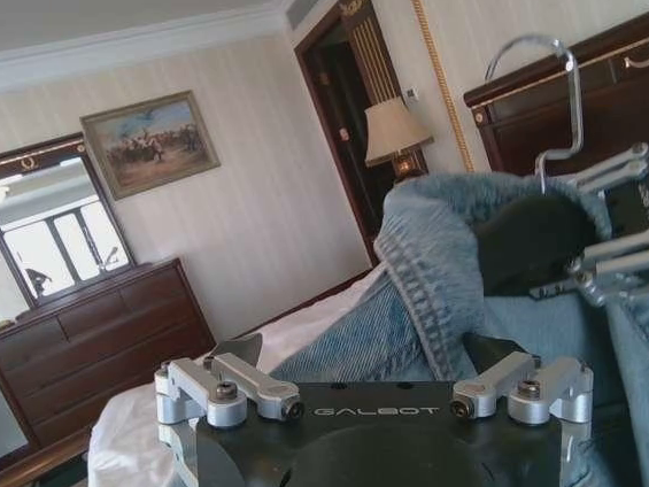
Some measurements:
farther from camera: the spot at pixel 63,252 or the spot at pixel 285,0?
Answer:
spot at pixel 285,0
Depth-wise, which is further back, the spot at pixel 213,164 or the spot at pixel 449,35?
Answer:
spot at pixel 213,164
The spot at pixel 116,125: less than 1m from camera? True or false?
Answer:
false
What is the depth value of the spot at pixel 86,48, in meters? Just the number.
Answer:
3.07
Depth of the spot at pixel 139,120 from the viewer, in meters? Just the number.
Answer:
3.23
